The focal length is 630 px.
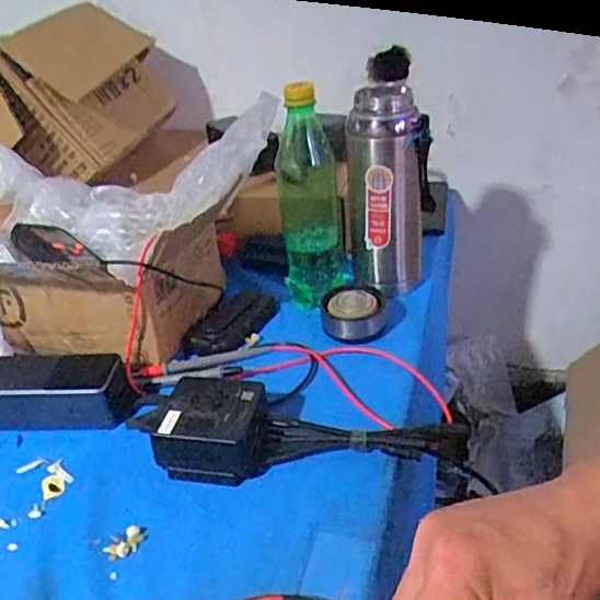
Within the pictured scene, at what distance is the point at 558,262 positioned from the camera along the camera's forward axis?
44.10 inches

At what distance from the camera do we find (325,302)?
673 mm

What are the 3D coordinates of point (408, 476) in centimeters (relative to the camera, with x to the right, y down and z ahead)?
(8.5, 13.8, 49.4)

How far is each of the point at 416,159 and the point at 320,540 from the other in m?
0.384

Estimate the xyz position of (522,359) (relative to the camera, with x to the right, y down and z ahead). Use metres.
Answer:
(0.449, 0.120, 1.277)

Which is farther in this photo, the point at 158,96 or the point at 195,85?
the point at 195,85

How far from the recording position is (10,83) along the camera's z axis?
74.6 centimetres

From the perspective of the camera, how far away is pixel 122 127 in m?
0.843

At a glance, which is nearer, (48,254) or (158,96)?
(48,254)

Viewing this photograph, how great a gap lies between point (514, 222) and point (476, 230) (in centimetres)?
5.9

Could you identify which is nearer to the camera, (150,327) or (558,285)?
(150,327)

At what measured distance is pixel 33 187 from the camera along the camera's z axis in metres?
0.735

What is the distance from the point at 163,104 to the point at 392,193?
382 millimetres

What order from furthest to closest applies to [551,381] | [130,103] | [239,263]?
[551,381] → [130,103] → [239,263]

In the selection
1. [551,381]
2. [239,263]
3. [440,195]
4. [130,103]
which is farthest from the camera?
[551,381]

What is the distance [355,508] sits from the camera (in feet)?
1.554

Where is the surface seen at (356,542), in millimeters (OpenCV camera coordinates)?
(40, 171, 448)

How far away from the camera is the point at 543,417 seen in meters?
1.066

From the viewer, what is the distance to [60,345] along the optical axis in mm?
648

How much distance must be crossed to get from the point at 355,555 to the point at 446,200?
65.4 centimetres

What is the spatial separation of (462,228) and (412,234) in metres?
0.305

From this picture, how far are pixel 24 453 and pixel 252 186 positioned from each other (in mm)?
416

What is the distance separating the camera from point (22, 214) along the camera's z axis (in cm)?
71.2
